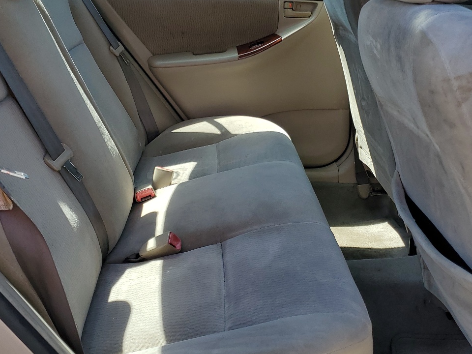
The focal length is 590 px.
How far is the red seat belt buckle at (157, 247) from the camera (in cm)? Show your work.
Edges: (139, 252), (181, 242)
Actual size ≈ 10.2 cm
Apparent size = √((181 - 139)² + (252 - 242)²) = 43 px
Distance = focal length · actual size / apparent size = 590 · 10.2 / 43 = 140.0 cm
